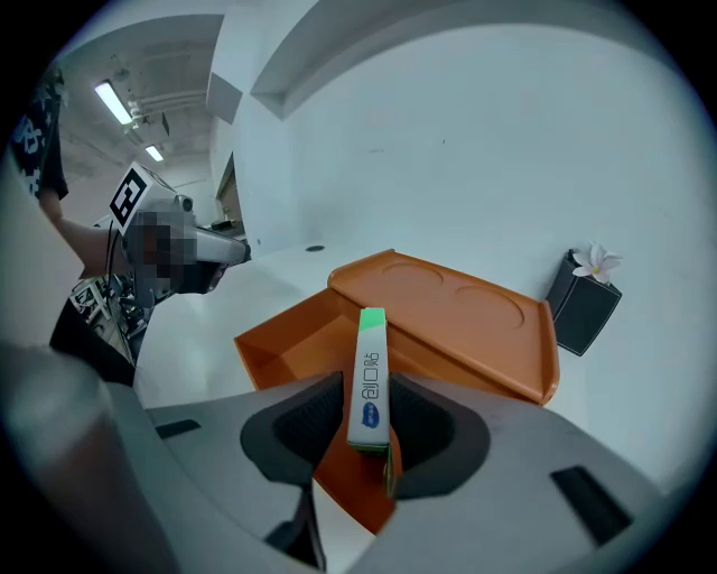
Pixel (x=360, y=130) and the bandage box at (x=369, y=379): which one is nearer to the camera? the bandage box at (x=369, y=379)
What's nearer the camera in this picture, pixel (x=308, y=147) or pixel (x=238, y=150)? pixel (x=308, y=147)
Distance from camera to pixel (x=271, y=146): does it exceed 60 inches? (yes/no) no
